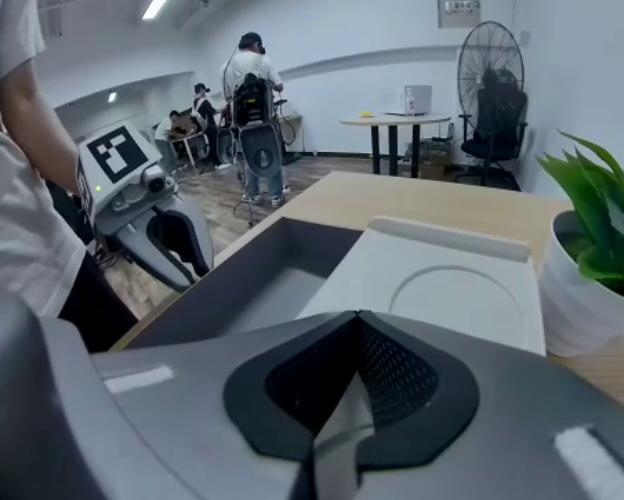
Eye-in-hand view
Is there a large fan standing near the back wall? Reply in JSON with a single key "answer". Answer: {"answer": "yes"}
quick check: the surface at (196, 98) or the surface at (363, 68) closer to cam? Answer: the surface at (363, 68)
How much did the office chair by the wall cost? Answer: Can't tell from the photo.
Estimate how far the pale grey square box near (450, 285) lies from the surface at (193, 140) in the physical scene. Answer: roughly 4.81 metres
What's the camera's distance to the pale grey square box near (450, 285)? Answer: roughly 0.12 metres
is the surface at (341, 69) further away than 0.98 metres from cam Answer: yes
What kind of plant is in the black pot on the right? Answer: The pot is white; it holds a green leafy plant.
